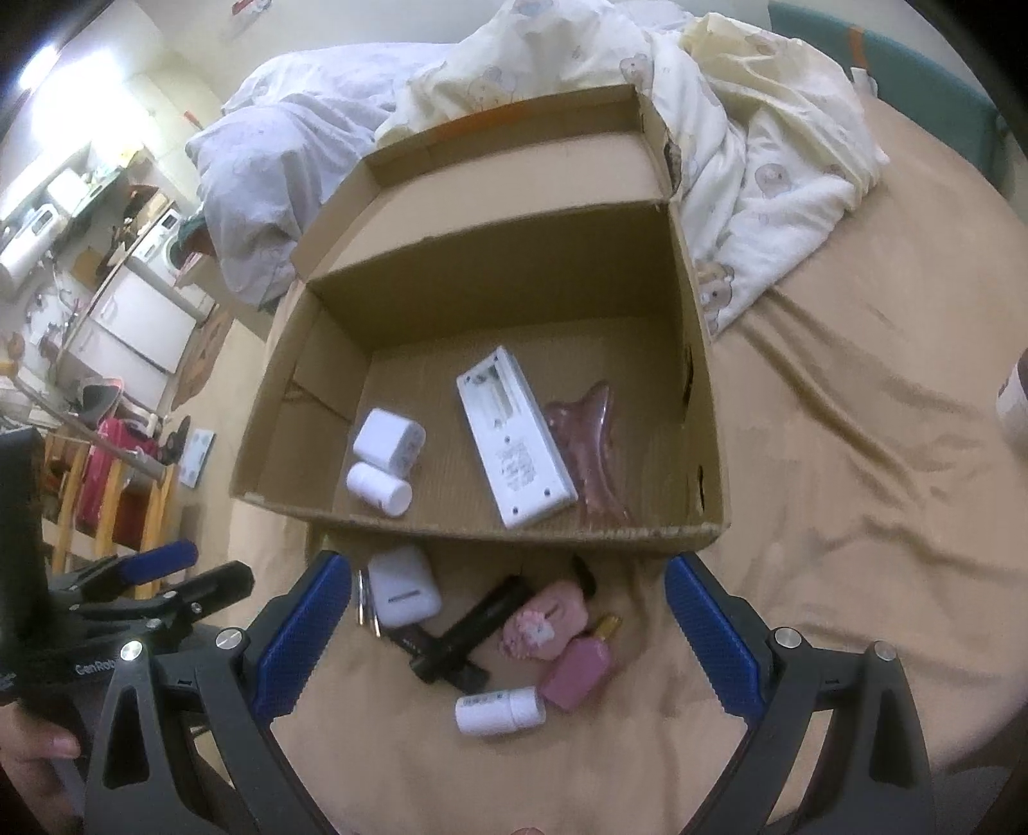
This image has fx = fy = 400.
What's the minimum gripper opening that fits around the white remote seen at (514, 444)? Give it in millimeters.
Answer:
Around 47mm, I'd say.
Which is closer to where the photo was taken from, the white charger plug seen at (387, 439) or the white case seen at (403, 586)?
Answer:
The white case is closer.
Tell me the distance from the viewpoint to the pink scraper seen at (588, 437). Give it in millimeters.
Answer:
I'd estimate 249mm.
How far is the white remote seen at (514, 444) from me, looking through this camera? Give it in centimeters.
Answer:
The white remote seen at (514, 444) sits about 25.0cm away.
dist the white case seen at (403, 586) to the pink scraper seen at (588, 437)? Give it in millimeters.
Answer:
Straight line: 153mm.
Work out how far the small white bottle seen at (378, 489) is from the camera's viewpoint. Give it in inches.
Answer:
Close to 10.6in.
